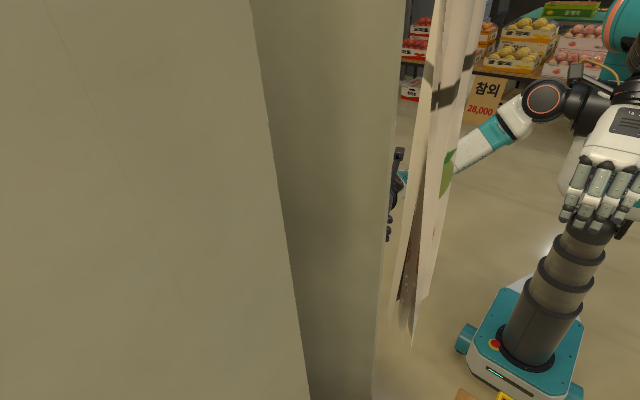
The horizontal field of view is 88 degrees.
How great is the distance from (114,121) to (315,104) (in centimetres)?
27.6

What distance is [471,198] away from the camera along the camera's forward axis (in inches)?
93.84

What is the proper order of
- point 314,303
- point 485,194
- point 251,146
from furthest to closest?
point 485,194 → point 314,303 → point 251,146

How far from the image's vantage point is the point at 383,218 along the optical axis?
0.44 metres

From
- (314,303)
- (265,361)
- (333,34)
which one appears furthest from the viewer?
(314,303)

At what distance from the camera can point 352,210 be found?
450 mm

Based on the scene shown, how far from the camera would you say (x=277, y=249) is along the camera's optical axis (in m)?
0.22

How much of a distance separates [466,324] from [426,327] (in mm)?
199

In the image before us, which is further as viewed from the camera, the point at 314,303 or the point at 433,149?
the point at 314,303

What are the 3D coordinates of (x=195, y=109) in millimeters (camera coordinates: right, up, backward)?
(-53, 39, -142)

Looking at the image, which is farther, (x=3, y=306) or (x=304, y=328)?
(x=304, y=328)

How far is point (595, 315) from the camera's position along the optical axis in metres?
1.58

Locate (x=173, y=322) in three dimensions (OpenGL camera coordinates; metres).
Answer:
(-0.078, -0.065, -0.175)

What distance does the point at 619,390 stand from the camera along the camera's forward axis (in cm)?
130.7

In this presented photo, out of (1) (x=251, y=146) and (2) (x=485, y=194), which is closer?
(1) (x=251, y=146)

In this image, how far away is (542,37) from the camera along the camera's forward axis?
3.16 m

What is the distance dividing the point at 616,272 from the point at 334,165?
6.995ft

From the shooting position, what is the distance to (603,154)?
41.6 centimetres

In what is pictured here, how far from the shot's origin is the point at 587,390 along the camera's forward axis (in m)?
1.31

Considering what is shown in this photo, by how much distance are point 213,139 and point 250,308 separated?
4.79 inches

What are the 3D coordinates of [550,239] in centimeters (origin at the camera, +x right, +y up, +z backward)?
(140.3, -24.0, -200.6)

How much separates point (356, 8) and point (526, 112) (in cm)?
65.6

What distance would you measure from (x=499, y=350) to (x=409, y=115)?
114.39 inches
